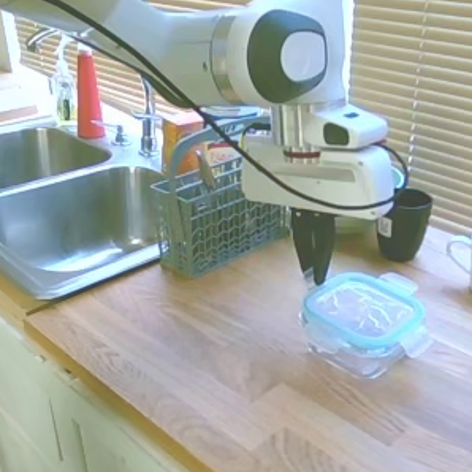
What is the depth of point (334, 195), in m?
0.68
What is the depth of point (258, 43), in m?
0.55
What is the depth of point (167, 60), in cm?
61.1
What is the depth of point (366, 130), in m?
0.63
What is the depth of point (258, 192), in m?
0.76
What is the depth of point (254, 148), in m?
0.74
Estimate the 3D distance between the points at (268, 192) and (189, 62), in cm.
20.2
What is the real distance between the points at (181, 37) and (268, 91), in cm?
11.0
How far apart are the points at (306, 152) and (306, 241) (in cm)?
11.5
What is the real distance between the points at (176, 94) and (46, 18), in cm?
22.6
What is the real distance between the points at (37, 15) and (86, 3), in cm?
3.5
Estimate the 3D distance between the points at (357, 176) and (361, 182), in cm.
0.9
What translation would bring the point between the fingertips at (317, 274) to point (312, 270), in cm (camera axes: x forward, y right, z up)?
-0.5, -0.6, 0.6
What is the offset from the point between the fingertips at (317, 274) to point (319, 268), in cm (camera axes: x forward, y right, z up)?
-2.1, 0.0, 0.8
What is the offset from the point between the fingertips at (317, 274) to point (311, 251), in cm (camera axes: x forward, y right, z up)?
-1.6, -0.9, 2.9
